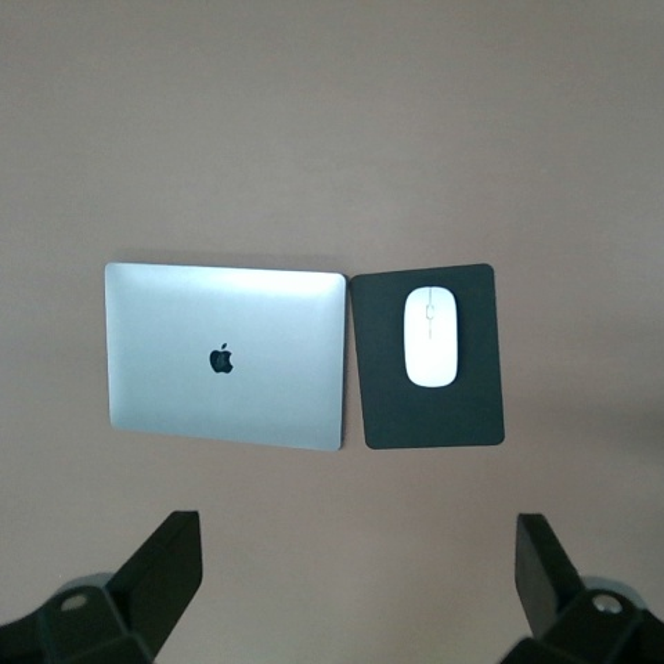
**Question:** Relative to the gripper, how far over to the left or right is the white mouse? Answer in a sentence.
**Answer:** It's 54 mm to the right.

**Question:** Depth to the white mouse, please. Tell me briefly.
**Answer:** 590 mm from the camera.

**Question:** camera view, up or down, to get the fingers pointed at the white mouse
Tell me briefly.
**Answer:** Up, as the camera sees it.

